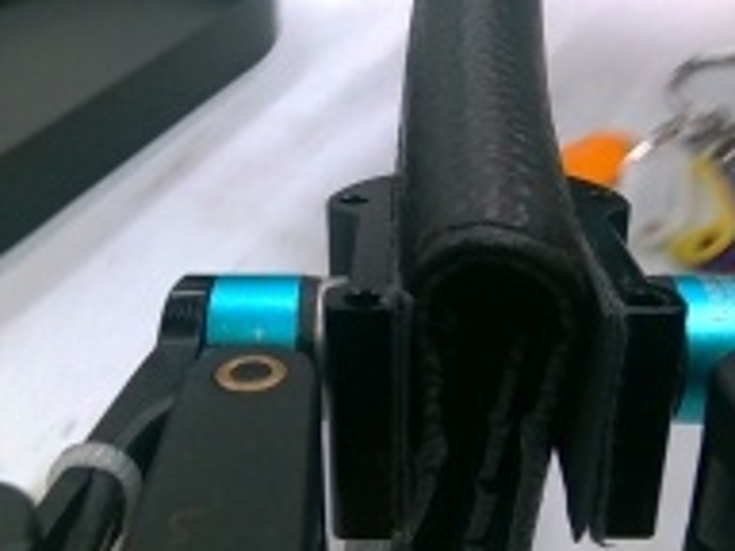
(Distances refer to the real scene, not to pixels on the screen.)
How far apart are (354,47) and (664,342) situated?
12.09 inches

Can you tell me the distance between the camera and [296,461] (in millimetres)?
65

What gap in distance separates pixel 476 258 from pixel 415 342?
1.1 centimetres

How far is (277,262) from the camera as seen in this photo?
244 millimetres

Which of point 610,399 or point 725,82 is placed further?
point 725,82

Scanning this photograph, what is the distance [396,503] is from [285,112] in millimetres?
244

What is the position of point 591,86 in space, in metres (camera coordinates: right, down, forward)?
(0.092, -0.078, 0.335)

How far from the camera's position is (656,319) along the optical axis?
74mm

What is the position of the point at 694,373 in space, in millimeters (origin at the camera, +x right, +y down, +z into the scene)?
(32, 9, 79)

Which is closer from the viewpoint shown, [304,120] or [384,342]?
[384,342]

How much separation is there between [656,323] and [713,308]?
1.2 centimetres

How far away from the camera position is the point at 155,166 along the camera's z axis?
11.13 inches

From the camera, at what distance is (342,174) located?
28.1 cm

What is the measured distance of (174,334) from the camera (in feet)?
0.291

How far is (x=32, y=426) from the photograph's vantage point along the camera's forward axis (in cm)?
19.6

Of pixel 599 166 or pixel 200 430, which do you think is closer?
pixel 200 430

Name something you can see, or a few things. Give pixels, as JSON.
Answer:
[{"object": "folded wallet", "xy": [476, 66]}]

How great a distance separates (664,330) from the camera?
74 millimetres
